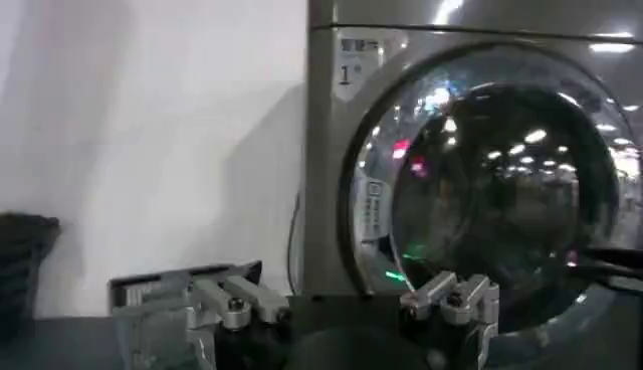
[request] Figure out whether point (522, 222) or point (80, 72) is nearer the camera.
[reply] point (522, 222)
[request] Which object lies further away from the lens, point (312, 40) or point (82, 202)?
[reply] point (82, 202)
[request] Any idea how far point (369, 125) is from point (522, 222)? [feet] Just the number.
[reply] 1
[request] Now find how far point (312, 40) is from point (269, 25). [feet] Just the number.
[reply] 3
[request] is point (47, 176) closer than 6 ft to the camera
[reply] yep
